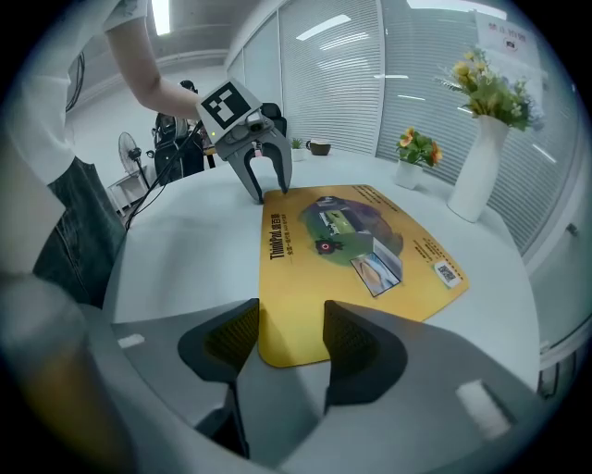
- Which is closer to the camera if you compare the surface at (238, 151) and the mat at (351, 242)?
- The mat at (351, 242)
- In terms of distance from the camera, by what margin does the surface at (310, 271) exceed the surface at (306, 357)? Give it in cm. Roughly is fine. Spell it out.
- Six centimetres
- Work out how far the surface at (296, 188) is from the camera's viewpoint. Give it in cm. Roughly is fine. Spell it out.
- Twenty-nine centimetres
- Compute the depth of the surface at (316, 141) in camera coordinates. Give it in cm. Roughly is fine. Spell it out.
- Fifty-seven centimetres
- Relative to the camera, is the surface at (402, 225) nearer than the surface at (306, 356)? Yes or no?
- No
